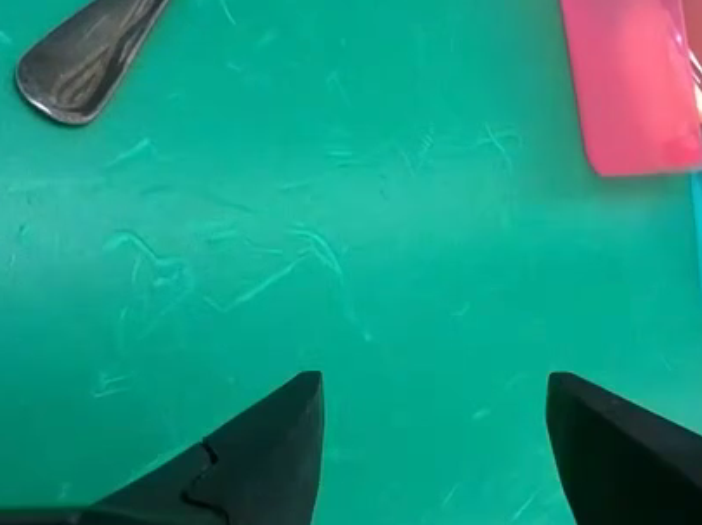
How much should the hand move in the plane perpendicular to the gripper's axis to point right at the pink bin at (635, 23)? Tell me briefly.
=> Roughly 12.8 cm right and 9.4 cm up.
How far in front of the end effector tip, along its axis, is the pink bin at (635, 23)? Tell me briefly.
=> Something like 24.7 cm.
